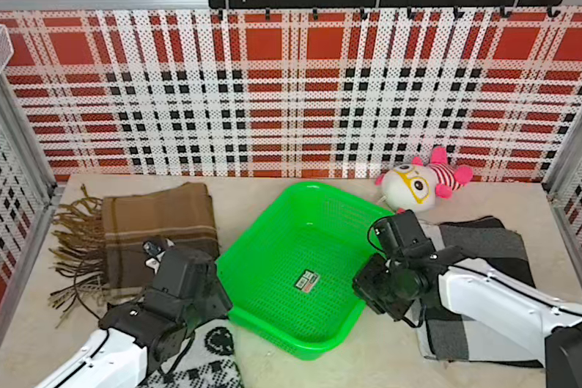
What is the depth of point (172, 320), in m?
0.65
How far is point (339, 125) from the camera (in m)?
1.18
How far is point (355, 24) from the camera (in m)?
0.98
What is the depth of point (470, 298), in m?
0.63
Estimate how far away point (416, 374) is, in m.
0.95
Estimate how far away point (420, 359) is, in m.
0.96
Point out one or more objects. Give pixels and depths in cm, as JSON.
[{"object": "black hook rail", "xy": [314, 0], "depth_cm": 89.4}]
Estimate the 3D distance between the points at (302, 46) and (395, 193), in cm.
36.0
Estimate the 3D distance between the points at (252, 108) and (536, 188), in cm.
68.0
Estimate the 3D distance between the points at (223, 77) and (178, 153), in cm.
24.3
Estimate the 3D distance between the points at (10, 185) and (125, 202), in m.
0.24
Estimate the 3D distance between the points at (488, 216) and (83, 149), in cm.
91.0
